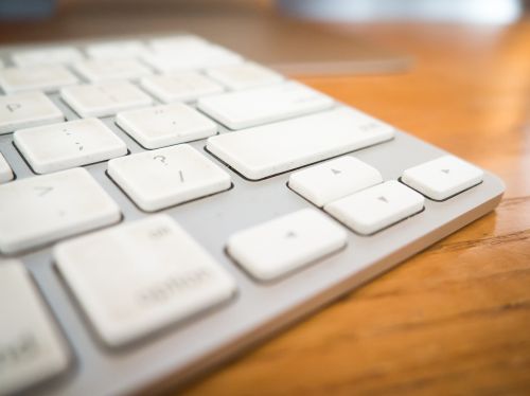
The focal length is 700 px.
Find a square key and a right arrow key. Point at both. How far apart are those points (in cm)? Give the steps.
Square key: pixel (168, 177), depth ≈ 12.0 cm
Right arrow key: pixel (442, 177), depth ≈ 12.8 cm
Gap across the image ≈ 4.9 cm
Depth gap = 12.8 − 12.0 = 0.8 cm
Distance = √(gap across the image² + depth gap²) = √(4.9² + 0.8²) = 5.0 cm
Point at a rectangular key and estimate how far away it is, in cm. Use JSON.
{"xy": [298, 141], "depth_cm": 13.7}
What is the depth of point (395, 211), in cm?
11.7
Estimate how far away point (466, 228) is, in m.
0.128
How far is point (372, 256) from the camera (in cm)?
11.0
